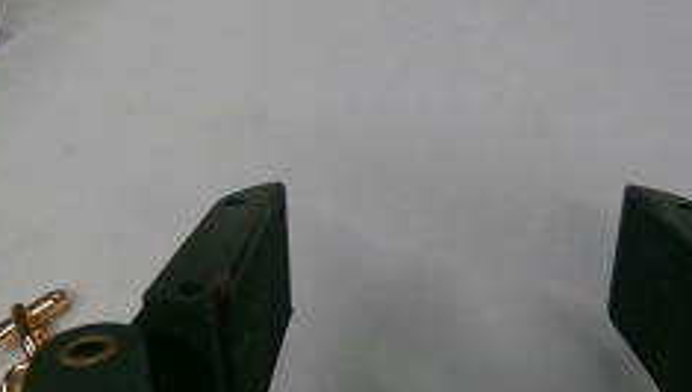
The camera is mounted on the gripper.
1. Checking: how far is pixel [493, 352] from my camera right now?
4.4 inches
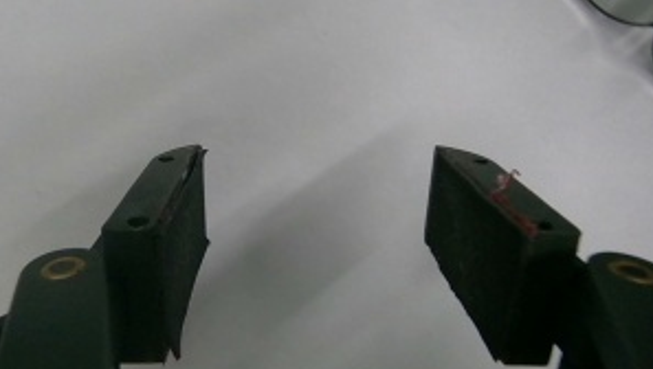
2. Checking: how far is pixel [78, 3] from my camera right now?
4.9 inches
